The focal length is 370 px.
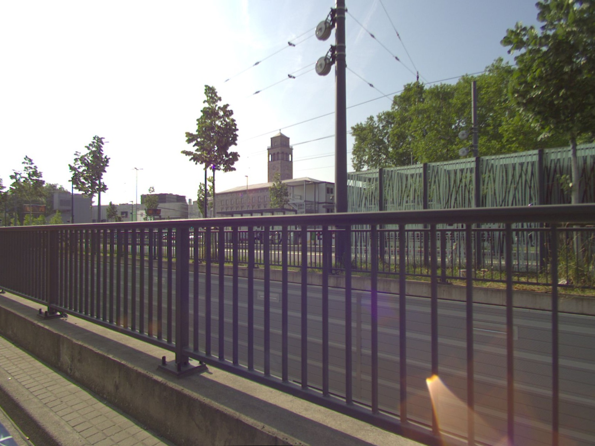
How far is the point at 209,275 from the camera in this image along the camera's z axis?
1069 centimetres

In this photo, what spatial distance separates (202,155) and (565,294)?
34.9 feet

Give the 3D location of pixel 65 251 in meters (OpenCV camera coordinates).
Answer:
(-2.38, 0.28, 3.63)

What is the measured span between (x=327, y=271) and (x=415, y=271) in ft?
6.35

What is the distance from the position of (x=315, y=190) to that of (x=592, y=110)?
4634cm

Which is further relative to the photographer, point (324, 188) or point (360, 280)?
point (324, 188)

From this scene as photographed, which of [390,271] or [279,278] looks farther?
[279,278]

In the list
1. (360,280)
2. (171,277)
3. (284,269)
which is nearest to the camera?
(360,280)

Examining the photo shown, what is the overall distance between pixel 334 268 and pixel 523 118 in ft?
15.2

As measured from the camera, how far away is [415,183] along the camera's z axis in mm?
9842

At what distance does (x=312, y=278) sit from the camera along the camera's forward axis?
28.2ft

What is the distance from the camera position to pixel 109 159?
64.9 ft

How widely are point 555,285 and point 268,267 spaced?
692 centimetres

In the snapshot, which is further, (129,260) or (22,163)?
(22,163)

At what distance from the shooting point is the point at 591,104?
6.97 meters

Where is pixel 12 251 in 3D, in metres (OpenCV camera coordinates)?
(-3.90, 0.38, 4.78)

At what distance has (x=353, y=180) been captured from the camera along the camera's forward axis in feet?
36.2

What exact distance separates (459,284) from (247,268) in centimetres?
517

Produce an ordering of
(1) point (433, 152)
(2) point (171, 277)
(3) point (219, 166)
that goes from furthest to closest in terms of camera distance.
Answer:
(1) point (433, 152), (3) point (219, 166), (2) point (171, 277)

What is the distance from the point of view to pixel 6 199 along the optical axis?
3184 centimetres

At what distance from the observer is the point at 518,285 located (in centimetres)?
651

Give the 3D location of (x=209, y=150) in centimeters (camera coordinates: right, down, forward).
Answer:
(-303, -242, 1254)

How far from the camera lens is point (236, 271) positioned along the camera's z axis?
10.1 m
